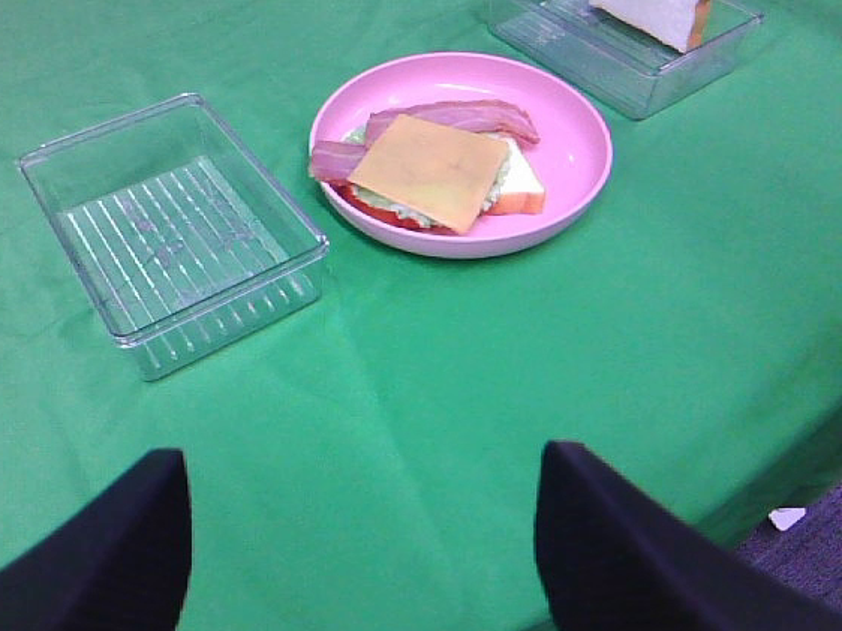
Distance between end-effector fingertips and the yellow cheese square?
The fingertips are 39.9cm from the yellow cheese square.
